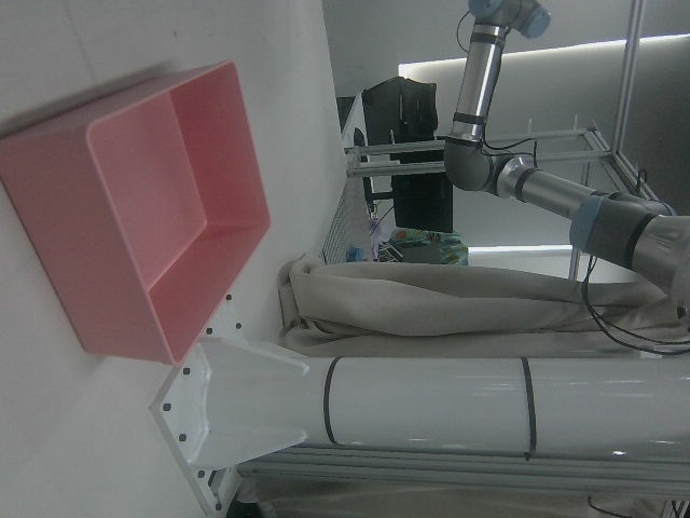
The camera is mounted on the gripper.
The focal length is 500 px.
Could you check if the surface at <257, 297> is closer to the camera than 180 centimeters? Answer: yes
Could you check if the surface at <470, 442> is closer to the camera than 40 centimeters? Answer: no
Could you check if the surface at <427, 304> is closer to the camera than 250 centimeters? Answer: yes
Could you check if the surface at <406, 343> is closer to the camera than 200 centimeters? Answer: yes
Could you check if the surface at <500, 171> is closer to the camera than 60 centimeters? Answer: no
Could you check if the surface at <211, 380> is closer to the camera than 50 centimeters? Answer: no
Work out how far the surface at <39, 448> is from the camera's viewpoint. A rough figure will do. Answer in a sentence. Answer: That's 44 centimeters.
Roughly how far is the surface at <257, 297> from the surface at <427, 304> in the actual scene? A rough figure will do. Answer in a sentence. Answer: That's roughly 35 centimeters.
